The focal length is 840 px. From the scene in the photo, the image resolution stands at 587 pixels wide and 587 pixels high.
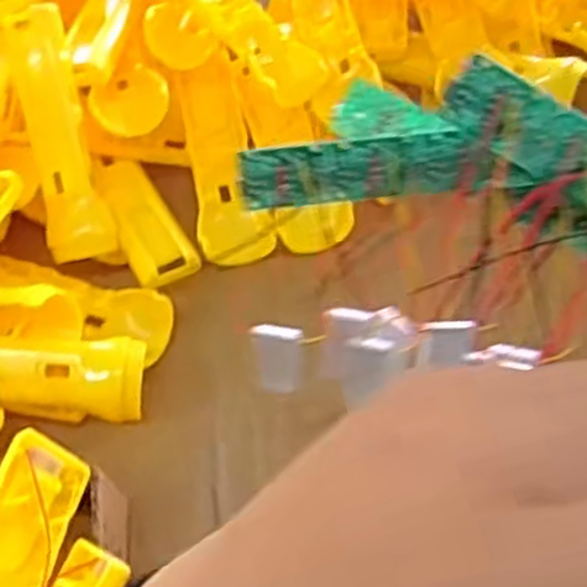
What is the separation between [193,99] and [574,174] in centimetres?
35.8

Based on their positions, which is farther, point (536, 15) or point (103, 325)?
point (536, 15)

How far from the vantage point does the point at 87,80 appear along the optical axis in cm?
56.8

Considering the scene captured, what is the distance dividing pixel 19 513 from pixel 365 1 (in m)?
0.448

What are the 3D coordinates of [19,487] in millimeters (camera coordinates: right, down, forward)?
(-131, 93, 403)

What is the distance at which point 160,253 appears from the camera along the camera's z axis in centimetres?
55.1

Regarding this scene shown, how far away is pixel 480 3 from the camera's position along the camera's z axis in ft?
1.989

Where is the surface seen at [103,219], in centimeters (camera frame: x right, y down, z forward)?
(-12.6, -4.9, 56.2)

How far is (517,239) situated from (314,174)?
0.084 m

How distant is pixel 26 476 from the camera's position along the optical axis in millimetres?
407

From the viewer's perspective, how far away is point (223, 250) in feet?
1.835

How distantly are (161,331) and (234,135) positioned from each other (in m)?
0.153

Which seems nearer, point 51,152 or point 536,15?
point 51,152

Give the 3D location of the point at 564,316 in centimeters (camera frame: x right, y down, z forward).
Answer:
(11.4, 1.0, 34.8)

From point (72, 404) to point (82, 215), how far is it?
0.130 m

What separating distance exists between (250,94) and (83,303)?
0.636 feet

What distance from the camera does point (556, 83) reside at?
1.876 feet

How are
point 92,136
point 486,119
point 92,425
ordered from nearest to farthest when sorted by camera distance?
point 486,119 < point 92,425 < point 92,136

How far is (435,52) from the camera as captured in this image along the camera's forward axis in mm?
611

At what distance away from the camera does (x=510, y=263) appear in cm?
33.5

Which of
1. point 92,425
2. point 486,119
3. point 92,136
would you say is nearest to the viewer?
point 486,119

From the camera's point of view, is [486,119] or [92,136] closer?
[486,119]

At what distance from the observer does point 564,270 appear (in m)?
0.337
